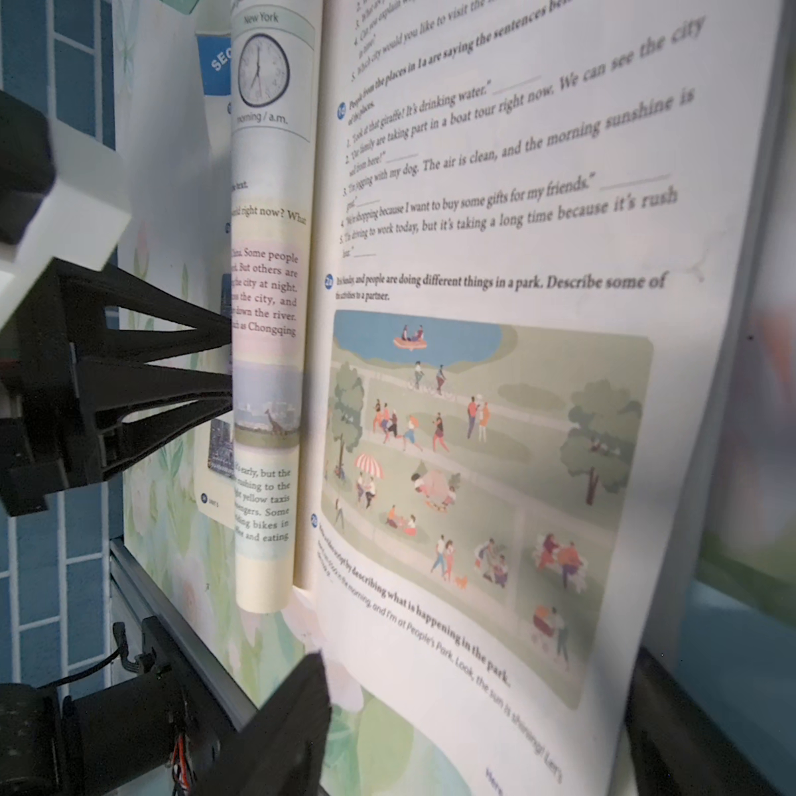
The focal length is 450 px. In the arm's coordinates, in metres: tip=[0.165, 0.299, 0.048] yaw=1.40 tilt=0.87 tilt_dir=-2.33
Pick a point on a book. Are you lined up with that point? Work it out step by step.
Book: pixel (498, 167)
Spot straight below the gripper: (541, 612)
Error right in the image: about -0.012 m
Error up in the image: about 0.109 m
Image right, in the arm's axes = (cos(yaw), sin(yaw)) = (cos(1.40), sin(1.40)) = (0.170, 0.985)
Image up, in the arm's axes = (-sin(yaw), cos(yaw)) = (-0.985, 0.170)
Move = error right * image right + error up * image up = -0.012 * (0.170, 0.985) + 0.109 * (-0.985, 0.170) = (-0.109, 0.007) m
Goal = tip + move = (0.165, 0.299) + (-0.109, 0.007) = (0.056, 0.306) m
Distance to move = sqrt((-0.109)^2 + 0.007^2) = 0.109 m
Lined up (within 0.02 m)? 0.109 >= 0.02, so no
